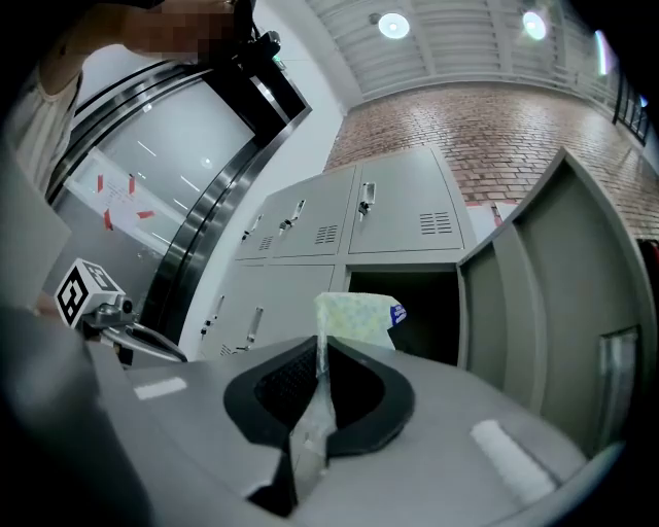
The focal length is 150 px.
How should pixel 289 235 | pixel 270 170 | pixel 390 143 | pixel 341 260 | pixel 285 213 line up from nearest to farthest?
pixel 341 260
pixel 289 235
pixel 285 213
pixel 270 170
pixel 390 143

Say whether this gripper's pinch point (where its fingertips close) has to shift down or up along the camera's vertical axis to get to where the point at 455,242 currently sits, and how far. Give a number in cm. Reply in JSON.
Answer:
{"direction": "up", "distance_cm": 9.2}

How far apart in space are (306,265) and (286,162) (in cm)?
101.3

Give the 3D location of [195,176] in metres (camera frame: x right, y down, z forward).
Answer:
(-0.790, -0.499, 0.675)

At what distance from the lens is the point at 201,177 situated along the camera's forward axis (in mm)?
709

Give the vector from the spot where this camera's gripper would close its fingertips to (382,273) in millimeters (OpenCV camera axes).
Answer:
(130, -25, 245)

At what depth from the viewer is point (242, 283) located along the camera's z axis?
1.825 feet

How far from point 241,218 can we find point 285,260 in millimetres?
483

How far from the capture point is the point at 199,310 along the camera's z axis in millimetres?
553

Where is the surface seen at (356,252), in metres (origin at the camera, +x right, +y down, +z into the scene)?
(0.067, -0.021, 0.379)

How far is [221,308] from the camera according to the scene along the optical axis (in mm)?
554

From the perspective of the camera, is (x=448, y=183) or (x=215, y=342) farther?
(x=215, y=342)

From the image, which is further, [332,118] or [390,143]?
[332,118]

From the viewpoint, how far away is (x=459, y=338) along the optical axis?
0.664 ft

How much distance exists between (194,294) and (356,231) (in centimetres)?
71.2

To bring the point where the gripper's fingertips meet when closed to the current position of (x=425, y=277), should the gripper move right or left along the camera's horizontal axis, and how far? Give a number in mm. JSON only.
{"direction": "right", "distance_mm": 226}

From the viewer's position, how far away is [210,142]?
71.7 cm

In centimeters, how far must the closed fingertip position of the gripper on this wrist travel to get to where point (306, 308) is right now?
27.7

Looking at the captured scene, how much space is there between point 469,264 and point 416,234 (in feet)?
0.426

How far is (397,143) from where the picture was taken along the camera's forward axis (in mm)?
1179

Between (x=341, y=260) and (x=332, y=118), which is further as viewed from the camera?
(x=332, y=118)

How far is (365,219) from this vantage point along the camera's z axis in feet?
1.359

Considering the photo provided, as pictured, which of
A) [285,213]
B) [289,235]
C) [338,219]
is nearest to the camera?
[338,219]

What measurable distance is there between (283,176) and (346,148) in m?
0.977

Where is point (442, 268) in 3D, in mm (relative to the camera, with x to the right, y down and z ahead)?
(228, 14, 276)

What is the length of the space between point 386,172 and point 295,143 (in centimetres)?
108.8

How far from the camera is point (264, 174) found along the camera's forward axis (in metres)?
0.878
